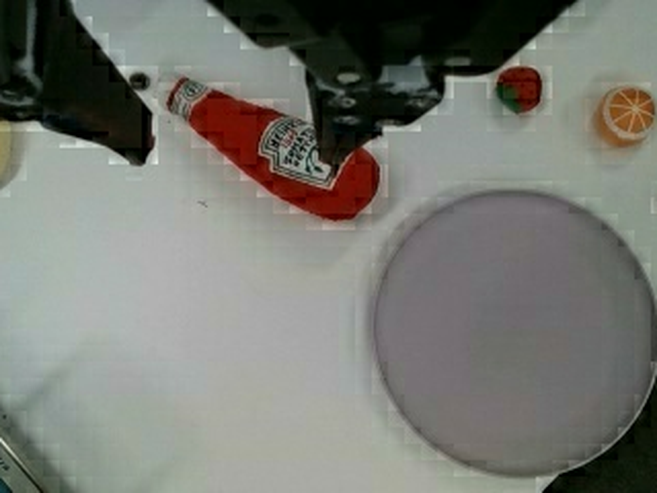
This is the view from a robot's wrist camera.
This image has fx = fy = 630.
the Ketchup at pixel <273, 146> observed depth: 530 millimetres
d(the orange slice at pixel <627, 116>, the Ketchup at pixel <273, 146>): 297 millimetres
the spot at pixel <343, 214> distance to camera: 541 millimetres
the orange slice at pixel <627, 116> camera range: 526 millimetres
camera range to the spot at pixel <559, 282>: 531 millimetres
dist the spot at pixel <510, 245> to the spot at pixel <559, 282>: 51 millimetres
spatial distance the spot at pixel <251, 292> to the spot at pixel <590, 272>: 291 millimetres
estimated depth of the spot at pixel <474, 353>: 534 millimetres
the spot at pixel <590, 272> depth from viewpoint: 526 millimetres
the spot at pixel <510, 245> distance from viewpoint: 545 millimetres
